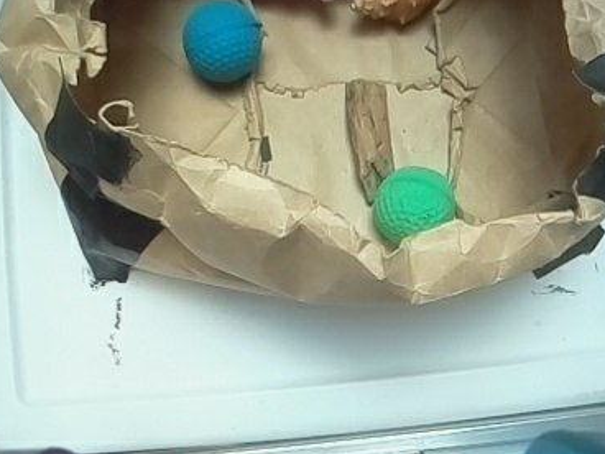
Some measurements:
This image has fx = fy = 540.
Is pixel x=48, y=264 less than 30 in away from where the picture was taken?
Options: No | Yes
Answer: Yes
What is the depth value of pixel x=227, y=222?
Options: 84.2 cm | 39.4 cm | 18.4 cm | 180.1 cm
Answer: 18.4 cm
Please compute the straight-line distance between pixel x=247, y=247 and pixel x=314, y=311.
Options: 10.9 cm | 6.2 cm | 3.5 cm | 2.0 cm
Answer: 10.9 cm
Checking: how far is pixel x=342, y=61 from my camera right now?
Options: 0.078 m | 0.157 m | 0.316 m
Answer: 0.316 m
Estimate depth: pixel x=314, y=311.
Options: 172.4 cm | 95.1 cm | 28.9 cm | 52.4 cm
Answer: 28.9 cm
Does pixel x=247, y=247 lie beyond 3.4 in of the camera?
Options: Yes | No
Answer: Yes
